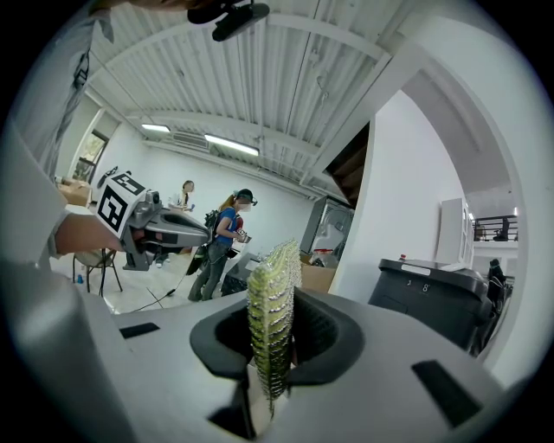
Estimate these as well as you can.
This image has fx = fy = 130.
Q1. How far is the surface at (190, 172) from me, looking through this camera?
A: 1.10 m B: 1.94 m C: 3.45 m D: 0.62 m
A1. C

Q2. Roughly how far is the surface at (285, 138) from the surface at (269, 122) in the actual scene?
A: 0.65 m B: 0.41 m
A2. B

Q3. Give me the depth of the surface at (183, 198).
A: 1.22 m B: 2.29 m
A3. B

